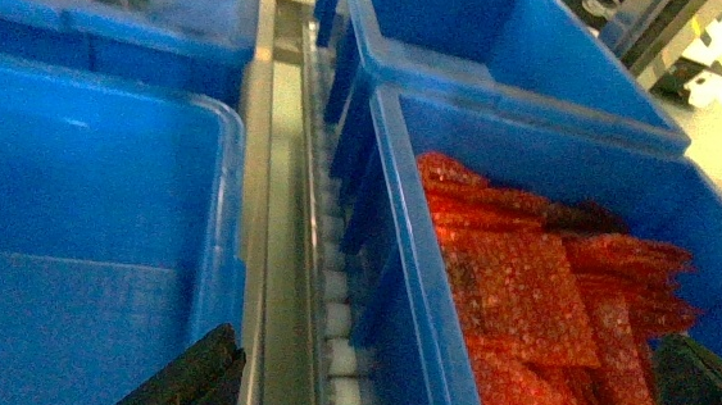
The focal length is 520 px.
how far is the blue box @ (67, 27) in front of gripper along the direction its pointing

26.6 centimetres.

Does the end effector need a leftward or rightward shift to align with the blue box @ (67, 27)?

Left.

